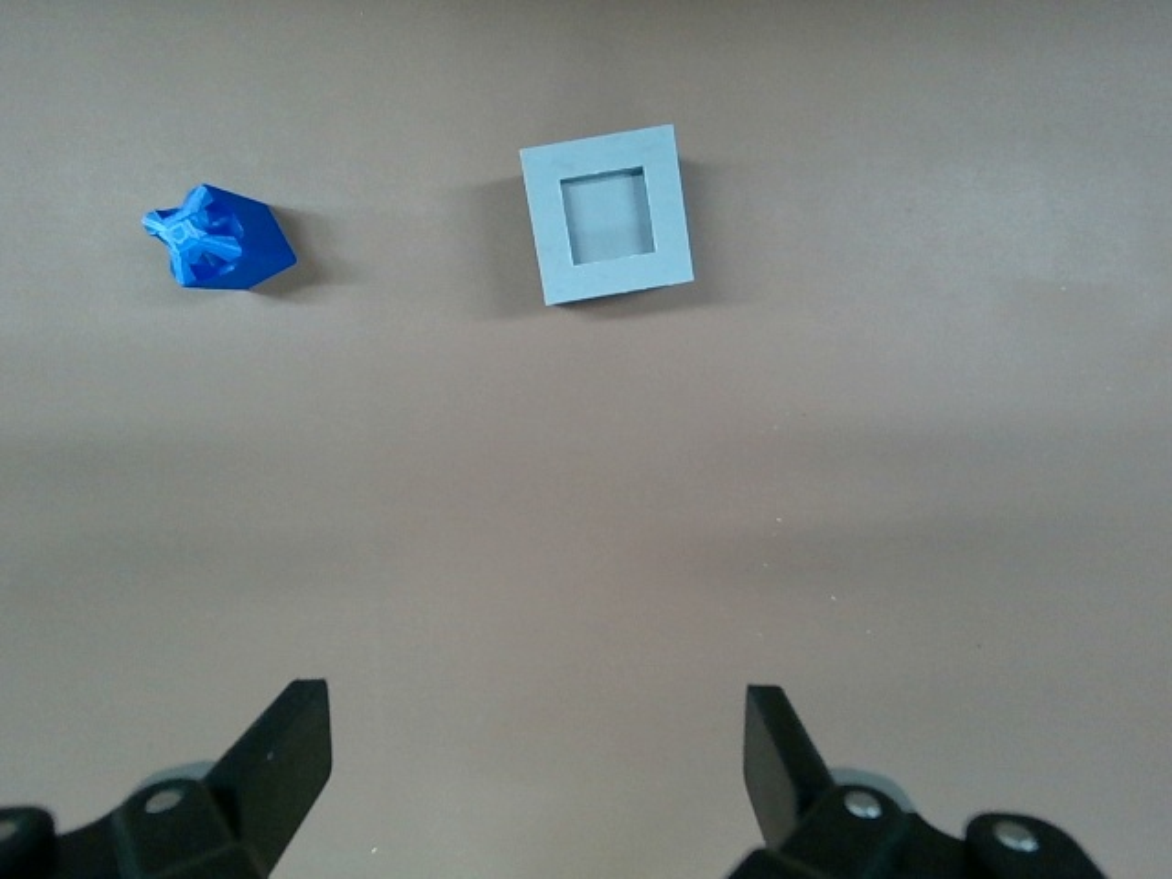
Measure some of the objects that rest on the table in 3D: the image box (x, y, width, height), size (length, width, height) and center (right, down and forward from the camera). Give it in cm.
1. blue plastic block: [143, 185, 154, 104]; [5.2, 4.9, 9.0]; [-22.1, -12.2, 44.4] cm

